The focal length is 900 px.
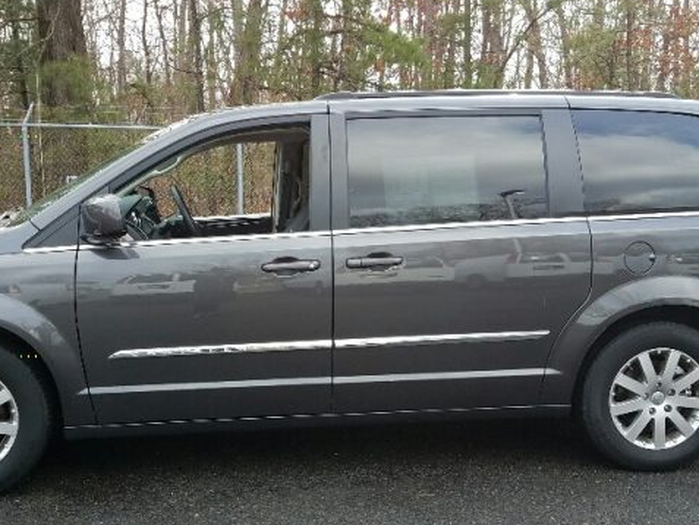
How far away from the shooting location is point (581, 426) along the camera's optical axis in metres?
4.62

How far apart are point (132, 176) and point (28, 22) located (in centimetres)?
1201

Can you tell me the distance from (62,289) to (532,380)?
7.47ft

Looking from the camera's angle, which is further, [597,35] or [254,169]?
[597,35]

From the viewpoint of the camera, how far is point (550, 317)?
438cm

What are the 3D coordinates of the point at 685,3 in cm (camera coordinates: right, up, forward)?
(685, 529, 1877)

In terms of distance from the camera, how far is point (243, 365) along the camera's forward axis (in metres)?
4.17

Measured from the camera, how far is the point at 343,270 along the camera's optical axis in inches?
165

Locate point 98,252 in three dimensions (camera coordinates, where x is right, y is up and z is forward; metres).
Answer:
(-1.15, 0.04, 4.08)

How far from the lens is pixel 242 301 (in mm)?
4129

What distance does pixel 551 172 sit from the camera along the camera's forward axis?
448cm

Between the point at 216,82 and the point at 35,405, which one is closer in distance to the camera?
the point at 35,405

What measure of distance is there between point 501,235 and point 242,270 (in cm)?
125

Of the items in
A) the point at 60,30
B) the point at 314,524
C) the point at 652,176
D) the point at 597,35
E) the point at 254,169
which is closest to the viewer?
the point at 314,524

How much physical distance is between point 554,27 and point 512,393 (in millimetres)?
15911

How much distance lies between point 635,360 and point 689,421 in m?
0.42

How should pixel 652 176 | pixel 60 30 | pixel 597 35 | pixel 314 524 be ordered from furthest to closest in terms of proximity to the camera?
pixel 597 35 > pixel 60 30 > pixel 652 176 > pixel 314 524

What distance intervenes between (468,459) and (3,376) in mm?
2352

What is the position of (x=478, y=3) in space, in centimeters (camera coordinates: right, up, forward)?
(261, 525, 1846)

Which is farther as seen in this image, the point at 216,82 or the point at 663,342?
the point at 216,82

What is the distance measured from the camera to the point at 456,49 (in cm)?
1696

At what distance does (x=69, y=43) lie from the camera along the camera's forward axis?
556 inches

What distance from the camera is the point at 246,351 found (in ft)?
13.6
